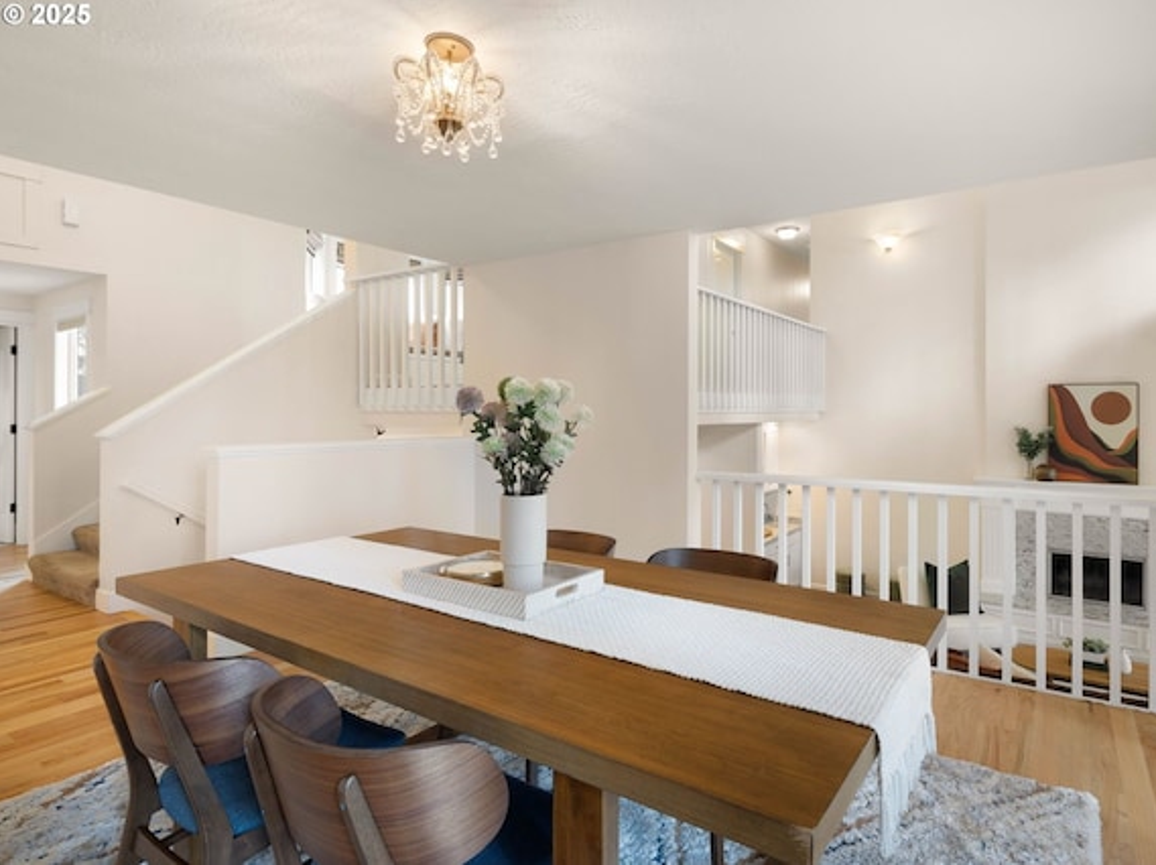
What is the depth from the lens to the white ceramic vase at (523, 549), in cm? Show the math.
Edges: (523, 495), (523, 592)
Physical span across the line of sight ~ 24.9 cm
Span in the image = 592 - 495 = 97 px
Focal length ~ 630 px
Depth = focal length * physical span / span in the image = 630 * 24.9 / 97 = 161.7 cm
